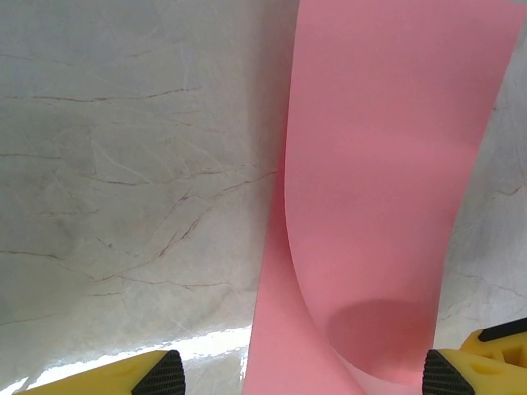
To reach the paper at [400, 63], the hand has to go right.
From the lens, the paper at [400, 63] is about 16.6 cm away.
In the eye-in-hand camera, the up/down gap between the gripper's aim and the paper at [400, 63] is 6.1 cm up.
